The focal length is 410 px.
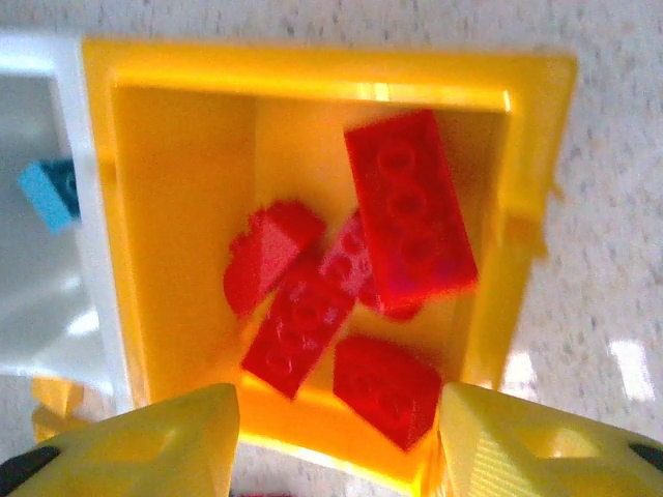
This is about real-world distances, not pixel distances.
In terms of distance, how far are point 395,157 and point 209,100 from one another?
0.232 feet

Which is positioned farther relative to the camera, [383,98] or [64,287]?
[64,287]

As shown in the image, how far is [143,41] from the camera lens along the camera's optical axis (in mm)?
104

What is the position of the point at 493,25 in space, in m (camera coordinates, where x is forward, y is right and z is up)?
(0.141, 0.056, 0.080)

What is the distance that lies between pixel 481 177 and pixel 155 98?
0.383 ft

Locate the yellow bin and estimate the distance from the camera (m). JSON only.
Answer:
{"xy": [311, 78], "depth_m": 0.090}

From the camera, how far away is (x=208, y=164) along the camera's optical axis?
154 mm

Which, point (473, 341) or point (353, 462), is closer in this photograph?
point (473, 341)

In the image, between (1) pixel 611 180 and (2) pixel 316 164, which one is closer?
(1) pixel 611 180

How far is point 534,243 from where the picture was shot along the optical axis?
0.090m

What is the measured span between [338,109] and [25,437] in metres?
0.396

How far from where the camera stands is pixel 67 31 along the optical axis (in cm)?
19.8

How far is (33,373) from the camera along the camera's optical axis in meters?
0.225

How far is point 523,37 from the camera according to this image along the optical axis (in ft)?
0.459

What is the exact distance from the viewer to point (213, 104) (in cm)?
15.0

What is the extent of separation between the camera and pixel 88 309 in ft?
0.844

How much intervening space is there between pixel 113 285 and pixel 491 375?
119mm

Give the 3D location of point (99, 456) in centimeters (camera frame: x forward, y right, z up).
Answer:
(6.4, -3.7, -3.2)
